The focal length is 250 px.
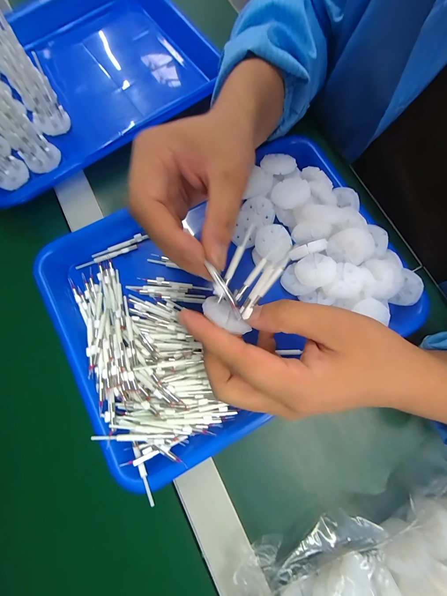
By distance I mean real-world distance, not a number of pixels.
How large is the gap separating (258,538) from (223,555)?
0.038 metres

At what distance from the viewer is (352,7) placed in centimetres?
22.2

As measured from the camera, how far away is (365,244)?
24.4 centimetres

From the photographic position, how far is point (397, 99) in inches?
8.40

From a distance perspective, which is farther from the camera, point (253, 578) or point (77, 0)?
point (77, 0)

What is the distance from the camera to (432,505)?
20.9 centimetres

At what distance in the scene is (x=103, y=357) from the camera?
232 mm

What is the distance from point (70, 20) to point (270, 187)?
385mm

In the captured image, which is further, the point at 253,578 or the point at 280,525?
the point at 280,525

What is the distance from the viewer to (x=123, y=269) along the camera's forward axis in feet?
0.886

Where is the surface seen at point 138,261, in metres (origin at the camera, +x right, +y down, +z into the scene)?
(-0.094, -0.040, 0.274)

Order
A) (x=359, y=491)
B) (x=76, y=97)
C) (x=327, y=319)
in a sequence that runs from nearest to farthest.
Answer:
(x=327, y=319)
(x=359, y=491)
(x=76, y=97)

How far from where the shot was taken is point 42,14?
1.093 feet

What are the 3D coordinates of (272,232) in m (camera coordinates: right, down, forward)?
(0.051, -0.070, 0.263)

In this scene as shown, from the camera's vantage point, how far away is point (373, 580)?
192 millimetres

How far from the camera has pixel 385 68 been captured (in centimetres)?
22.7

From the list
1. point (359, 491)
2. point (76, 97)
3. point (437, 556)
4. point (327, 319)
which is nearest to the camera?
point (327, 319)

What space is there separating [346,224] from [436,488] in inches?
9.85

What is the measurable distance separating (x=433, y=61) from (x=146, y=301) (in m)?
0.304

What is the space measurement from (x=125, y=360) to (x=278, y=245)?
0.189m

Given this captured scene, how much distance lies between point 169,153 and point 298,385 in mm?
161

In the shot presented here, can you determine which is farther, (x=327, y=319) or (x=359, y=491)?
(x=359, y=491)

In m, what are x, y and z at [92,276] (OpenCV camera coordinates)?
(-0.139, -0.023, 0.265)
